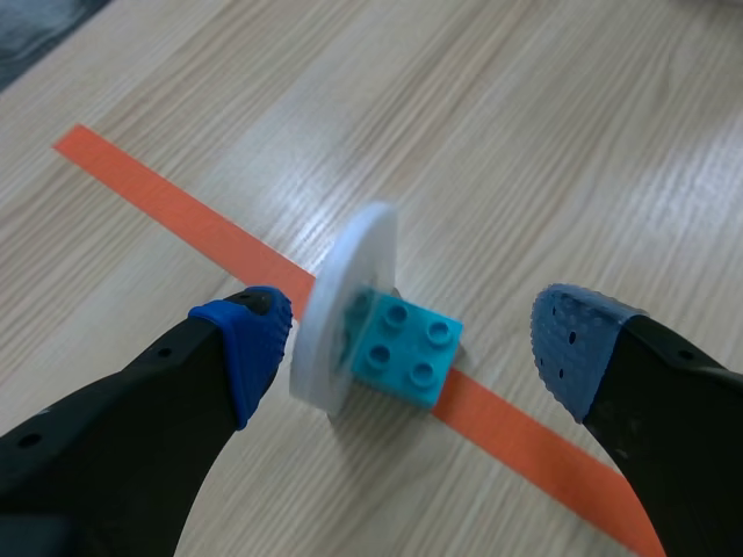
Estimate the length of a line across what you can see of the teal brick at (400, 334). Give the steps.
Actual span ≈ 3.5 cm
Endpoints: (378, 390), (413, 304)
Apparent span = sqrt((413 - 378)^2 + (390 - 304)^2) = 93 px
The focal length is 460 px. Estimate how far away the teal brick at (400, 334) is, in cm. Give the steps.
Distance = focal length * actual span / apparent span = 460 * 3.5 / 93 = 17.3 cm
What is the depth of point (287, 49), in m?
0.261
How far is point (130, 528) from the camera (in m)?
0.077
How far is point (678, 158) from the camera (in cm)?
20.5
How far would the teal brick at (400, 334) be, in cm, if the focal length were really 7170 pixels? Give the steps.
Distance = focal length * actual span / apparent span = 7170 * 3.5 / 93 = 269.8 cm
